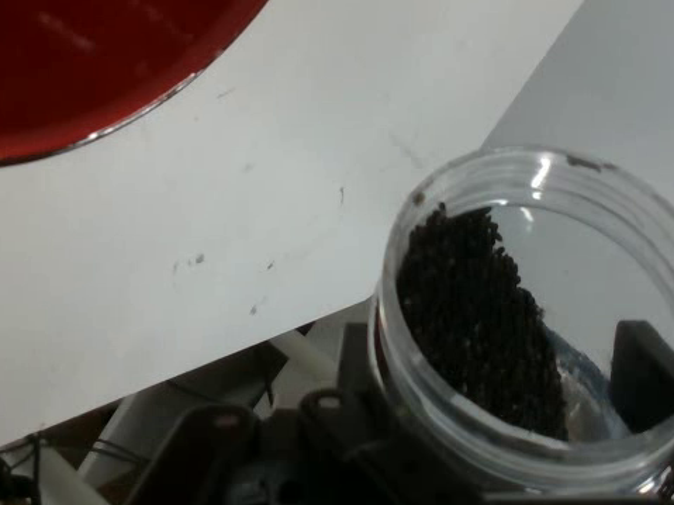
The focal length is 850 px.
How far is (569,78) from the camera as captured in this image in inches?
42.60

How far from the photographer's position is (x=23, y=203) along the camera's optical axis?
315 millimetres

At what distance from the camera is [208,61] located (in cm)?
23.3

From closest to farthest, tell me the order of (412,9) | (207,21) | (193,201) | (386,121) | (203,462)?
1. (203,462)
2. (207,21)
3. (193,201)
4. (412,9)
5. (386,121)

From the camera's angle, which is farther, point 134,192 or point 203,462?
point 134,192

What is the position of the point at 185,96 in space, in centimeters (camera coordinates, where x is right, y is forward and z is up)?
(-6.2, 35.1, 6.4)

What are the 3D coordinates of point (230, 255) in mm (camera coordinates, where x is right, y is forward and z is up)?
(-62, 494, -2)

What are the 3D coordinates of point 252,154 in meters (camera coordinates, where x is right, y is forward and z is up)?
(-0.043, 0.433, 0.050)

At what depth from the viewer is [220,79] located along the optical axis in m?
0.364

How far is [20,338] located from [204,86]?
0.136 metres

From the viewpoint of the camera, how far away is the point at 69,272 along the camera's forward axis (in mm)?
372

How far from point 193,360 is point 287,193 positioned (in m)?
0.139

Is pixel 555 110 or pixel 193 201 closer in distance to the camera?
pixel 193 201

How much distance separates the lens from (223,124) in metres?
0.390

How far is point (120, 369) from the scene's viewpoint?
478mm

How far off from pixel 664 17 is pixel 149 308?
76.5 cm

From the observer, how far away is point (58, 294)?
14.83 inches

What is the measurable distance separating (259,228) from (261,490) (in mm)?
372

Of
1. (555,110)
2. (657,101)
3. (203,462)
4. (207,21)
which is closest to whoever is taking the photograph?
(203,462)

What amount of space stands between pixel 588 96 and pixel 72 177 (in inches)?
34.35

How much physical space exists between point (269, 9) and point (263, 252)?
0.204 meters

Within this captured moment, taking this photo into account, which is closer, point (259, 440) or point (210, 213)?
point (259, 440)

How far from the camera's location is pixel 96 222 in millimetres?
362
